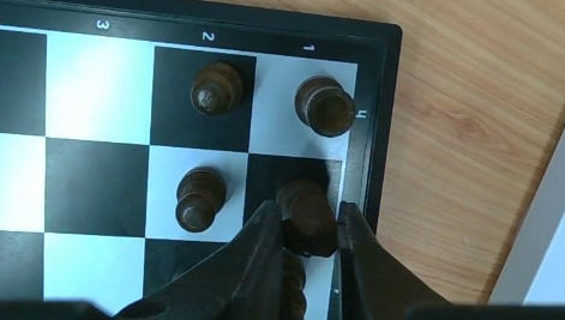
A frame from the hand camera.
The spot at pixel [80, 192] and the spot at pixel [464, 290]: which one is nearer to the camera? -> The spot at pixel [80, 192].
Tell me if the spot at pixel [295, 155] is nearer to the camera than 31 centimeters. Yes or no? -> Yes.
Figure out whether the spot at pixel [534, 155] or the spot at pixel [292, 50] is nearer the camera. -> The spot at pixel [292, 50].
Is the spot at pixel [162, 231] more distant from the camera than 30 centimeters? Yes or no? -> No.
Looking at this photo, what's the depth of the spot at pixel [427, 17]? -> 17.9 centimeters.
